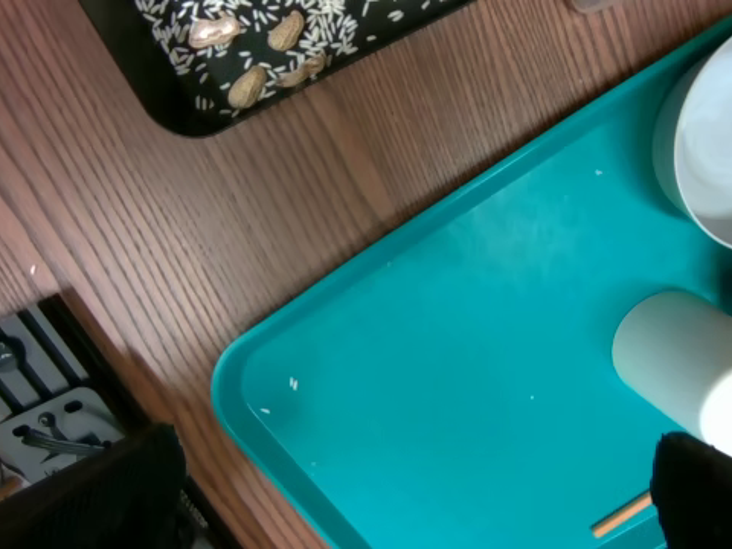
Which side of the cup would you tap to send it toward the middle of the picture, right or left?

Right.

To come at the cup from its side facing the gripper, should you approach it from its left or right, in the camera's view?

Left.

